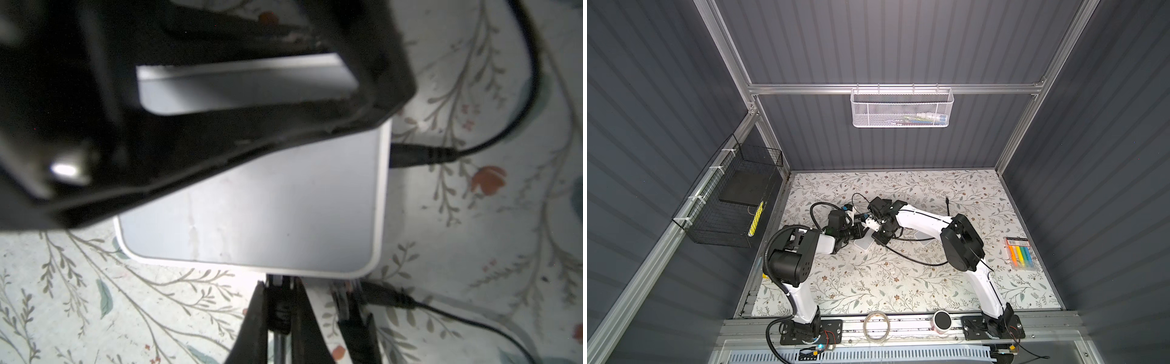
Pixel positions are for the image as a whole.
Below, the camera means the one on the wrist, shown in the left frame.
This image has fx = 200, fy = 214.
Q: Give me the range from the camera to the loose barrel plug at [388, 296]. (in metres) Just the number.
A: 0.090
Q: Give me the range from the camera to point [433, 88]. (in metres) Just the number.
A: 0.076
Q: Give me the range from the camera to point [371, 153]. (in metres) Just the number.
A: 0.066
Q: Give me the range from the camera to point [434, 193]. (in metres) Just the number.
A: 0.084
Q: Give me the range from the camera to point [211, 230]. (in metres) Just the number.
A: 0.080
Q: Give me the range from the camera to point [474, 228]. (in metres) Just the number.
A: 0.084
